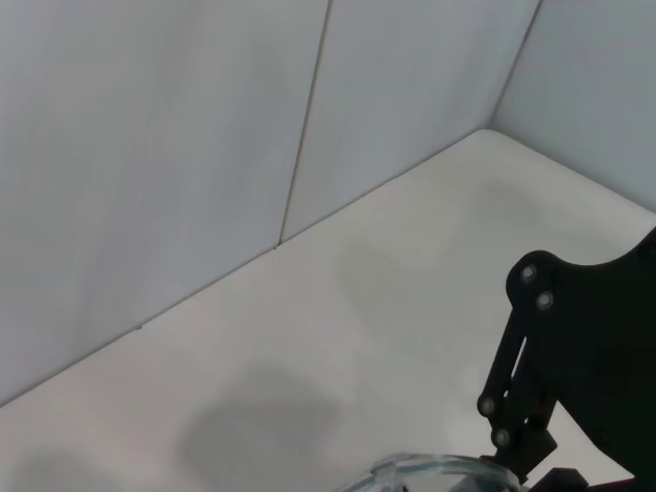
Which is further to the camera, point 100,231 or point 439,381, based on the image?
point 439,381

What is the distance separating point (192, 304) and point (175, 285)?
0.077 feet

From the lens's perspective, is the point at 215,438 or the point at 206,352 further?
the point at 206,352

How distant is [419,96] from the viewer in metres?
0.576

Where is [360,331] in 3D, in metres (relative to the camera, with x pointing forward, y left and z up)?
(0.466, -0.024, -0.064)

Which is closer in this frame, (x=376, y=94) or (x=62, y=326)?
(x=62, y=326)

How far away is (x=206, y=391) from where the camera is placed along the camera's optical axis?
0.397m

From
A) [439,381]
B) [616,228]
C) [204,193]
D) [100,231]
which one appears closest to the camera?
[100,231]

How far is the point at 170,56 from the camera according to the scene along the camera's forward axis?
311mm

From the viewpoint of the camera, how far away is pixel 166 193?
1.202 ft

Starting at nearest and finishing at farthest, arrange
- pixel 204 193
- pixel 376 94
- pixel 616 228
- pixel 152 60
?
1. pixel 152 60
2. pixel 204 193
3. pixel 376 94
4. pixel 616 228

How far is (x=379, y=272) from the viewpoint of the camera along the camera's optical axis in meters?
0.522

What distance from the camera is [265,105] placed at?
396mm

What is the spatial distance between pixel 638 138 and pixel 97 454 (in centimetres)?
61.8

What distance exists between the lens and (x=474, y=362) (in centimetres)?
46.9

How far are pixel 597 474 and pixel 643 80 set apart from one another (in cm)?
43.5

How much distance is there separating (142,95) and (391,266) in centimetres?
27.9

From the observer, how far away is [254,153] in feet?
1.362

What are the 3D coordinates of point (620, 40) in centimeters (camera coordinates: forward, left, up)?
(66.3, -30.2, 21.3)

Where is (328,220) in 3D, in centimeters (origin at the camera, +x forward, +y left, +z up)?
(55.9, 0.0, 2.3)

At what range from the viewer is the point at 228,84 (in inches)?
14.03

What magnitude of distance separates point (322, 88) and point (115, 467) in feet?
0.894

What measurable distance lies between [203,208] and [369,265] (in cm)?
17.2
